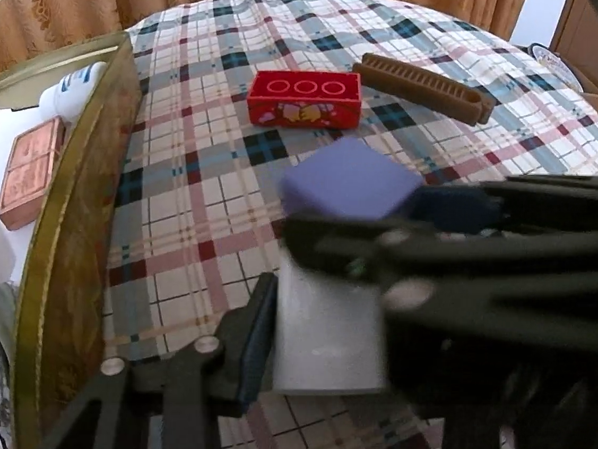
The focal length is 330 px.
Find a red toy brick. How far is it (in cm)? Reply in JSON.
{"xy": [283, 97], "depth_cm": 16.8}
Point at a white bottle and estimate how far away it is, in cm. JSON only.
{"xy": [65, 99], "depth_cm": 15.0}
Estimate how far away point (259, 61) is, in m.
0.233
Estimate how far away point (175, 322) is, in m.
0.115
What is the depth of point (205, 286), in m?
0.126
